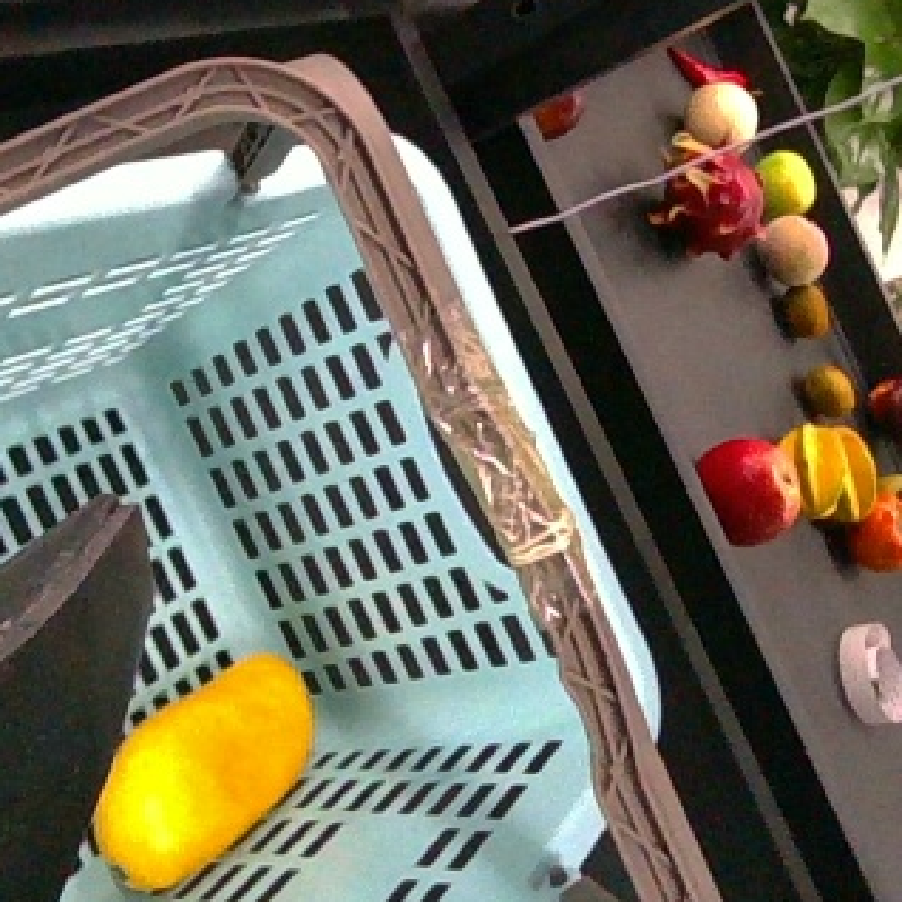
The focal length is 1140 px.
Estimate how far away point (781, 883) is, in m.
0.813
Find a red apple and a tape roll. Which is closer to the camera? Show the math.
Red apple: pixel (753, 477), depth ≈ 100.1 cm
Tape roll: pixel (872, 673), depth ≈ 117.6 cm
Compare the depths: 100.1 < 117.6
Closer: red apple
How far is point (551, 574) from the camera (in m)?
0.250
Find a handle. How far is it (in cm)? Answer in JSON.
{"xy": [310, 95], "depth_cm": 25.6}
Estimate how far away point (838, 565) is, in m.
1.267
